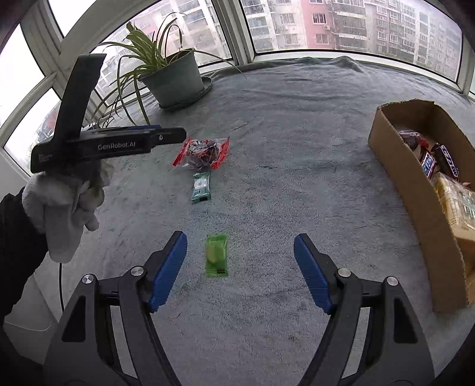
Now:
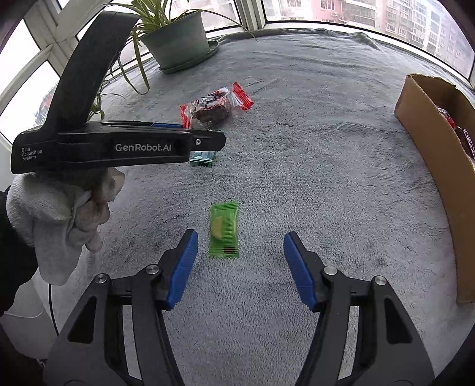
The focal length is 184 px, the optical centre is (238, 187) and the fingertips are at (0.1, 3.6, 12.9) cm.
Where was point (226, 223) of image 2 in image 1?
[218, 250]
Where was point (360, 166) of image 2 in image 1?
[328, 199]
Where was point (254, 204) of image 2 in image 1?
[239, 236]
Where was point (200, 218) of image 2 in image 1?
[199, 247]
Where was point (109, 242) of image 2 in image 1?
[125, 265]
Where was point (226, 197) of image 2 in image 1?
[218, 230]
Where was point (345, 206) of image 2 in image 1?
[311, 235]
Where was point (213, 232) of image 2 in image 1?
[208, 257]
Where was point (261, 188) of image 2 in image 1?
[245, 223]
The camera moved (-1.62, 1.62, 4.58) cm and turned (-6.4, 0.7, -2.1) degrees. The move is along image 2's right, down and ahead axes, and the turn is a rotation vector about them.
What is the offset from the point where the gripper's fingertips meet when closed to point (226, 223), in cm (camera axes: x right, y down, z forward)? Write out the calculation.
Same point in image 1: (218, 250)
Lens distortion: too large to triangulate
Depth by eye ~ 14.7 cm
Right of the camera = (x - centre x) * depth / focal length = (226 - 238) * 14.7 / 184 = -1.0 cm
Down from the camera = (y - centre y) * depth / focal length = (223 - 187) * 14.7 / 184 = 2.9 cm
From the fingertips = (right, down, depth) - fingertips = (-1.0, 2.9, 14.7) - (0.1, 3.6, 12.9) = (-1.1, -0.7, 1.8) cm
Would the fingertips close on that exact spot? no
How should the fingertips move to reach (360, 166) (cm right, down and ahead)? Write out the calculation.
Same point in image 1: (328, 199)
Lens distortion: too large to triangulate
Depth by eye ~ 14.2 cm
Right of the camera ~ 11.3 cm
Down from the camera ~ -2.0 cm
From the fingertips = (right, down, depth) - fingertips = (11.3, -2.0, 14.2) - (0.1, 3.6, 12.9) = (11.2, -5.6, 1.3) cm
Would the fingertips close on that exact spot? no
